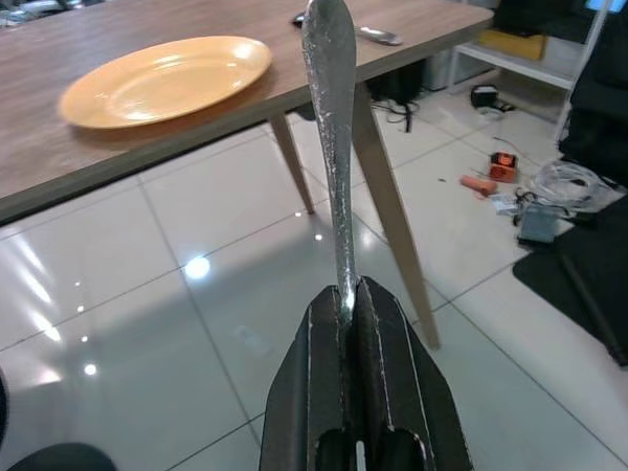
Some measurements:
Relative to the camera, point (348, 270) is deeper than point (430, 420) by 39 millimetres.
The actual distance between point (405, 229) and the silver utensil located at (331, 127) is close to 595 millimetres.
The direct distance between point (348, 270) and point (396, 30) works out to 439 millimetres.
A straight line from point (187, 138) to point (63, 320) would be 972 millimetres long.
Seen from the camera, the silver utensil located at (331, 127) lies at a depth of 113 millimetres.
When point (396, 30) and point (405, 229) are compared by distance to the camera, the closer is point (396, 30).
